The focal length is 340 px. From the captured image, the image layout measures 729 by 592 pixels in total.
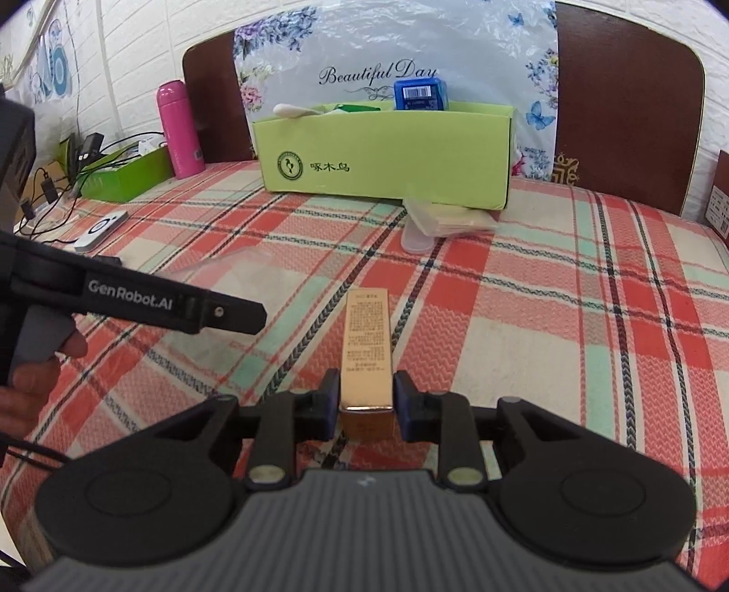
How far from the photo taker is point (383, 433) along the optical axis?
132 millimetres

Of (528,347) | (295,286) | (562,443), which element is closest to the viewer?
(562,443)

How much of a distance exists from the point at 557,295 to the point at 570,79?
0.286 m

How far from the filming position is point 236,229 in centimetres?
34.1

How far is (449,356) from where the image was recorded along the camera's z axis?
0.193 meters

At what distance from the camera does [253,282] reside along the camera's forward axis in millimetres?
268

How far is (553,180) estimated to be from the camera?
0.378 m

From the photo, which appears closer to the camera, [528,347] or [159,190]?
[528,347]

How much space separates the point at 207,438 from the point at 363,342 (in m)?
0.090

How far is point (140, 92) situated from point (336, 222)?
730 millimetres

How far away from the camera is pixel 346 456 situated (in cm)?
15.0

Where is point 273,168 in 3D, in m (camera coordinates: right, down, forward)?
(-0.106, -0.147, 0.364)

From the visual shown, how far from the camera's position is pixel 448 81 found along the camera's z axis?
359 millimetres

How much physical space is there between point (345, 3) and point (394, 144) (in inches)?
10.37

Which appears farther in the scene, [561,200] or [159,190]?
[159,190]

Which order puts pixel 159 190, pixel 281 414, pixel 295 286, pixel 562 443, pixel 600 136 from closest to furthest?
pixel 562 443 → pixel 281 414 → pixel 295 286 → pixel 600 136 → pixel 159 190

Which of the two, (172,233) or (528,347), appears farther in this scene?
(172,233)

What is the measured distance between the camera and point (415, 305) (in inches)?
8.94

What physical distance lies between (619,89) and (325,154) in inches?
14.45

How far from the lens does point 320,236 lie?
0.308 meters

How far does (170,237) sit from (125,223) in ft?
0.482

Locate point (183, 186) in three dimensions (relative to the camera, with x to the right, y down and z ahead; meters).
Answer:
(-0.306, -0.184, 0.493)

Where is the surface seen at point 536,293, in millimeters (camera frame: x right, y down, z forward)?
(126, -1, 228)
